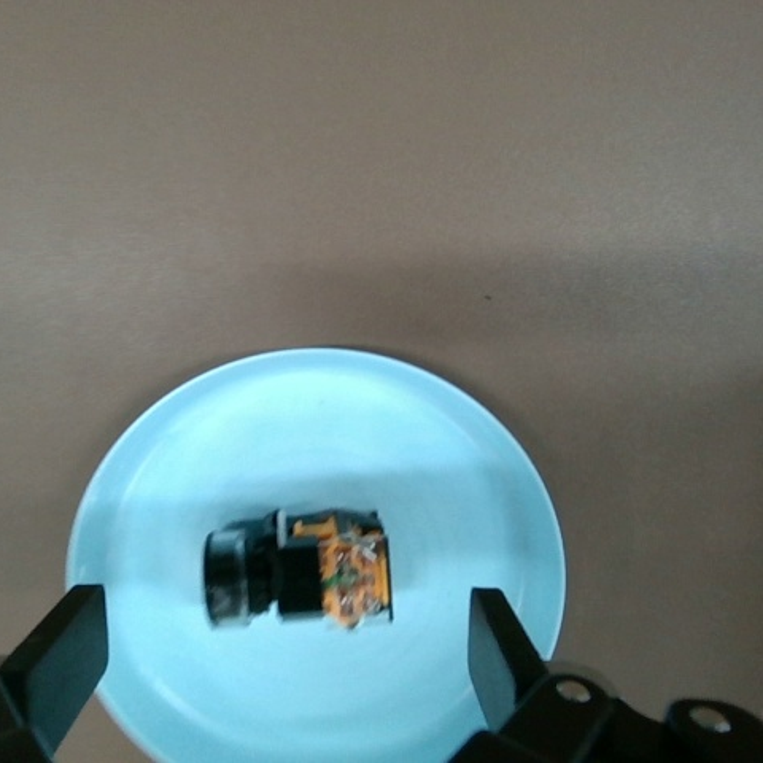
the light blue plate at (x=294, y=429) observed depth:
23.6 cm
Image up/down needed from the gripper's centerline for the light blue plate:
Up
